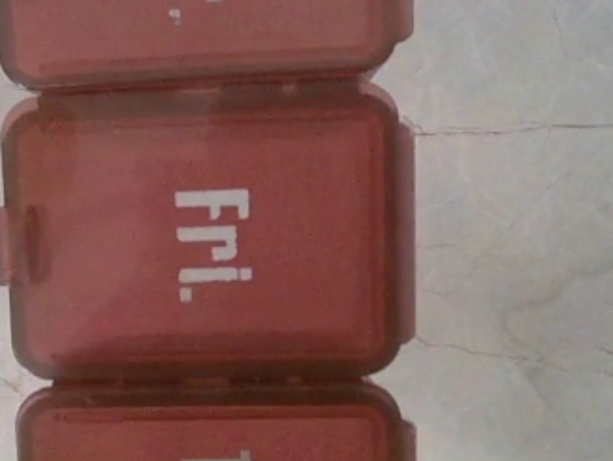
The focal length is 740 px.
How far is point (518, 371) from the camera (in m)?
0.159
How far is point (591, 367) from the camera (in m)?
0.152
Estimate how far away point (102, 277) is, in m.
0.072
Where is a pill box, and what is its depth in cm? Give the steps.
Pixel: (187, 236)
Edge pixels: (203, 94), (206, 374)
Span in the image = √((206 − 203)² + (374 − 94)²) = 280 px
Physical span ≈ 2.7 cm
Depth = focal length × physical span / span in the image = 740 × 2.7 / 280 = 7.1 cm
